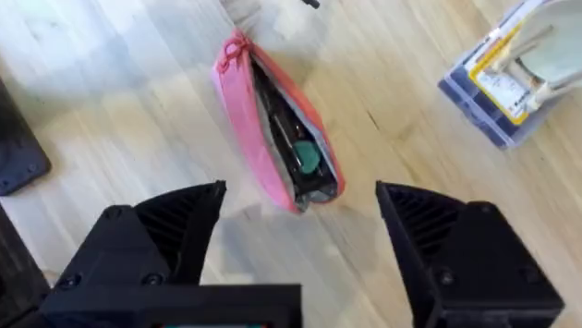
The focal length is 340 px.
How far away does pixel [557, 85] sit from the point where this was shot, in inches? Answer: 16.1 inches.
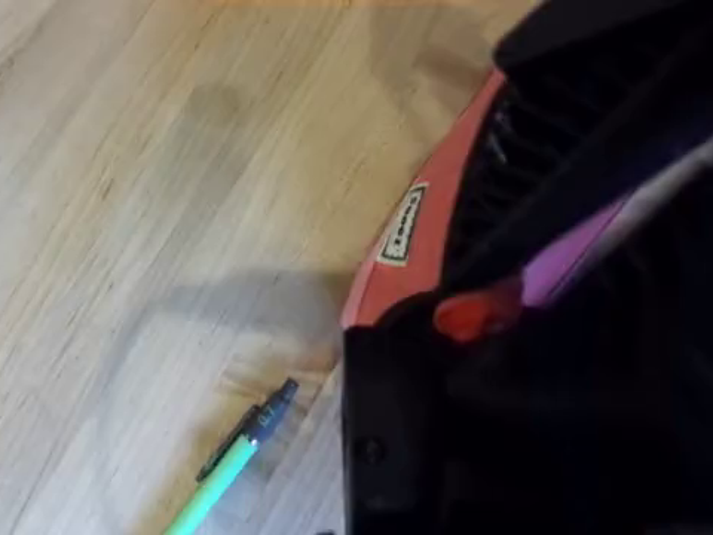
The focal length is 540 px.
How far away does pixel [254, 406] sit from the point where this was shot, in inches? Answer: 10.1 inches.
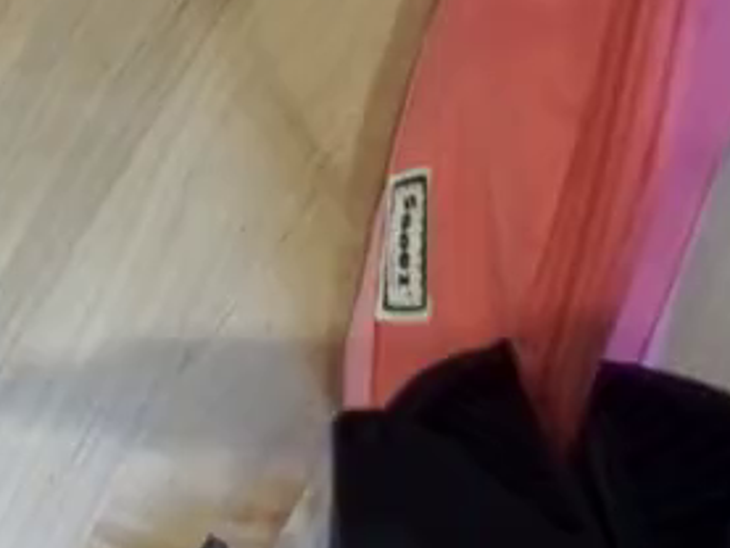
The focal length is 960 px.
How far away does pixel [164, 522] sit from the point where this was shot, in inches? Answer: 10.2 inches.
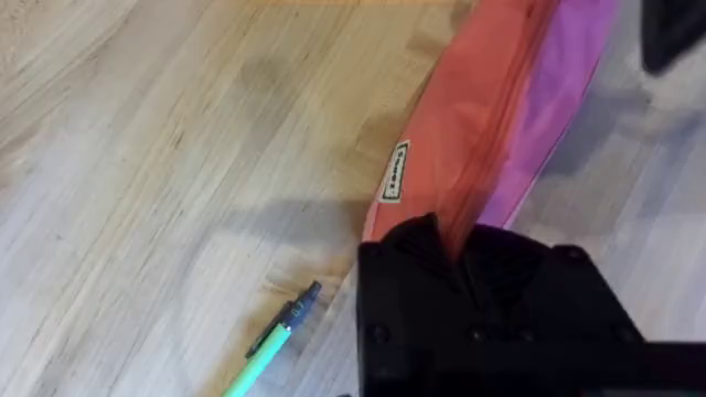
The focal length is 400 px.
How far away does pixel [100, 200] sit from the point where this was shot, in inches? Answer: 10.7 inches.
